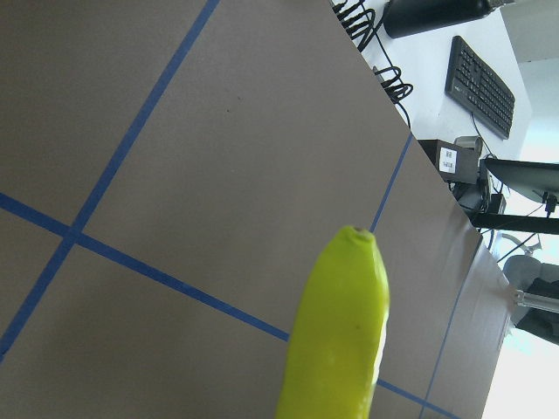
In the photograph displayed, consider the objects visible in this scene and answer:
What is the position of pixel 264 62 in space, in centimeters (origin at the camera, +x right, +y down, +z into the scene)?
(-1.7, -17.0, 46.4)

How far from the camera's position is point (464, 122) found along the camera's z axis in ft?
3.532

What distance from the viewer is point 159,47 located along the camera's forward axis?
37.7cm

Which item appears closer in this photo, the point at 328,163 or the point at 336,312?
the point at 336,312

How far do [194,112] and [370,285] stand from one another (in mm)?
322

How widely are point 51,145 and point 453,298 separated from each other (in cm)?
84.0

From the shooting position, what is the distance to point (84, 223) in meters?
0.346

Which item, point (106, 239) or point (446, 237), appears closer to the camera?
point (106, 239)

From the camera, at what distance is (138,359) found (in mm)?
393

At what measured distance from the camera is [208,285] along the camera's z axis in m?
0.441

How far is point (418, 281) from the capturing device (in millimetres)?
774

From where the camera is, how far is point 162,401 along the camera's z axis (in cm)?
41.5

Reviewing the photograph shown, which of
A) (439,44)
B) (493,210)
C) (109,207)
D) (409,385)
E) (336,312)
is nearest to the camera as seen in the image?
(336,312)

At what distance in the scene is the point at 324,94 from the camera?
53.8 cm

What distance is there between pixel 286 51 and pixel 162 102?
7.02 inches

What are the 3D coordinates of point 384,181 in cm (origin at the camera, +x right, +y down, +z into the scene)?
(17.1, -4.9, 65.9)

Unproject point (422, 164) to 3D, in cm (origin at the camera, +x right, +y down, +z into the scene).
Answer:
(26.0, -8.5, 73.7)

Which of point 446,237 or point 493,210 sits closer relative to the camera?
point 446,237

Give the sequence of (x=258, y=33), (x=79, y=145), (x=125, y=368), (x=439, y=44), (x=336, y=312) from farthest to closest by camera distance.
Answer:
(x=439, y=44) > (x=258, y=33) > (x=125, y=368) > (x=79, y=145) > (x=336, y=312)

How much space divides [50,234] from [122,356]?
13.5 centimetres

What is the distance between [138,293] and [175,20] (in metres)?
0.263

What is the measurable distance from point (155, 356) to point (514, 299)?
44.95 inches

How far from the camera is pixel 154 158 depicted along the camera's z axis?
384 mm
